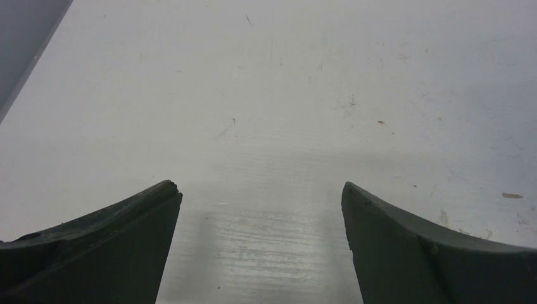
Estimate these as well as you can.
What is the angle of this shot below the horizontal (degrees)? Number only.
63
